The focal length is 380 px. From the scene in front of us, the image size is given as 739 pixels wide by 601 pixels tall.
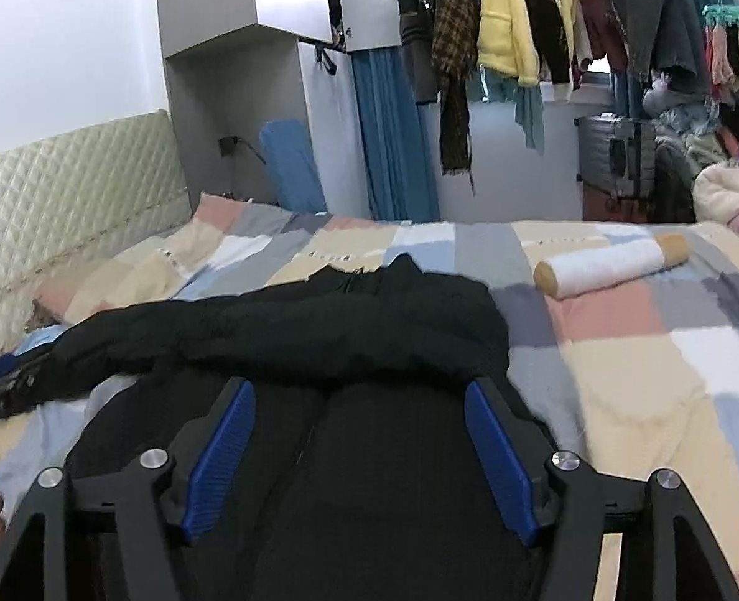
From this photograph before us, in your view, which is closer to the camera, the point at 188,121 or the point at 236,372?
the point at 236,372

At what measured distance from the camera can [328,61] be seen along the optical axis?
159.3cm

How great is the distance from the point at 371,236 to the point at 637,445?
846 mm

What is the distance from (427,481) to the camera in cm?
31.3

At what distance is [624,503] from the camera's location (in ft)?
0.206

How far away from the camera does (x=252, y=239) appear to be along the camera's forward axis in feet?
3.707

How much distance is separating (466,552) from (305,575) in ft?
0.401

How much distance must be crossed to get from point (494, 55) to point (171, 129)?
1.266 m

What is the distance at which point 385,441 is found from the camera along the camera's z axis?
36.1 cm

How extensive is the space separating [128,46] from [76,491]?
5.584 ft

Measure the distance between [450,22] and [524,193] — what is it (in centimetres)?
145.1

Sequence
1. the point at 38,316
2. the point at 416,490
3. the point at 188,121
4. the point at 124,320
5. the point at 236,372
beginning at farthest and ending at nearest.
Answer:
the point at 188,121 > the point at 38,316 > the point at 124,320 > the point at 236,372 > the point at 416,490

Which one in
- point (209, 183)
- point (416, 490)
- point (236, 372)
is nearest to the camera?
point (416, 490)

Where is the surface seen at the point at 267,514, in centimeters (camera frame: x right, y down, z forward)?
(-8.4, 18.1, 27.9)

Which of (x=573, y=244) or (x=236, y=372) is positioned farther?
(x=573, y=244)

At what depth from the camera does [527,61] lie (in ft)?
3.473

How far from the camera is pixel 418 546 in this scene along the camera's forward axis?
0.251 metres

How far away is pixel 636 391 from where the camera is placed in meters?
0.399

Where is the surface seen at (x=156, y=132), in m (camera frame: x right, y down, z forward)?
(-0.802, -0.627, 1.186)

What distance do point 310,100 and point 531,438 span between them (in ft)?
5.721

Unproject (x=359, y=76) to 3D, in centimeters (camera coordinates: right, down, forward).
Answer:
(-5.4, -135.7, 204.5)

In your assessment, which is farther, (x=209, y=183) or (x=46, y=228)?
(x=209, y=183)

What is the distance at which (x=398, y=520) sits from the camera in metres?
0.275
